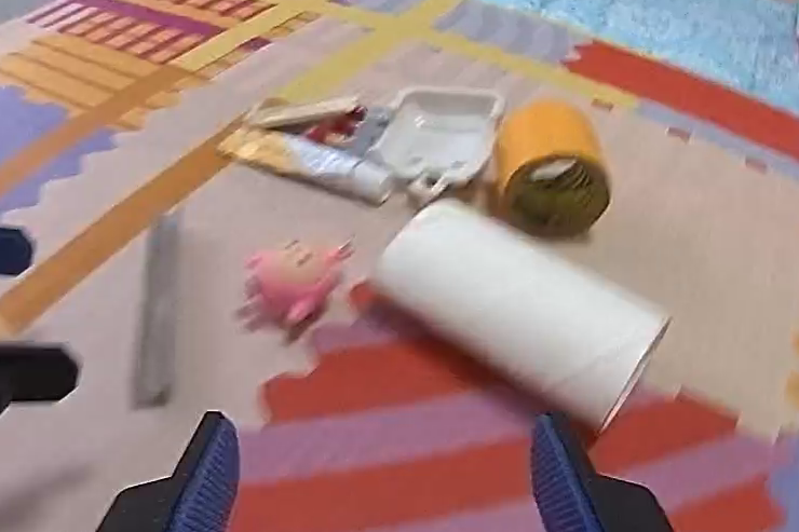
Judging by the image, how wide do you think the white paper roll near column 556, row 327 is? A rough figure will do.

5 centimetres

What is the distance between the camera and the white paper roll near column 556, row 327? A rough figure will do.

21 centimetres

